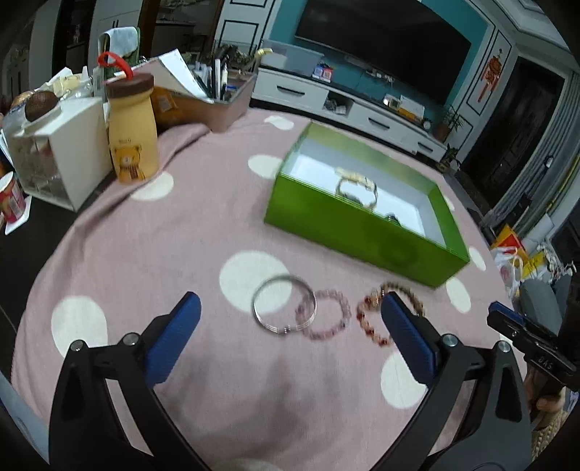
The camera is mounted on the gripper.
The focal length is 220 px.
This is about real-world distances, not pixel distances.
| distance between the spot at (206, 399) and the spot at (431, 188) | 478 mm. |
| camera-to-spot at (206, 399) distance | 127 mm. |
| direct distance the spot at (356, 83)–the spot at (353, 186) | 1978 mm. |
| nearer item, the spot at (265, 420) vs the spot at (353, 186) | The spot at (265, 420). |
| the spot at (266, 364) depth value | 163 mm. |
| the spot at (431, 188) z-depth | 375 mm. |
